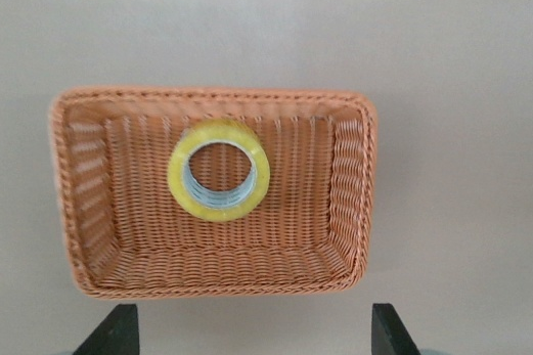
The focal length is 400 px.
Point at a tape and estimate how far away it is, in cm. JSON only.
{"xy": [211, 205], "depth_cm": 45.2}
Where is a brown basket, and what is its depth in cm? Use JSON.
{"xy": [136, 246], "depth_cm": 50.4}
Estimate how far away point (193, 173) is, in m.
0.486
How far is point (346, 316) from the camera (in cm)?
56.7
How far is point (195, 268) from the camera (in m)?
0.491
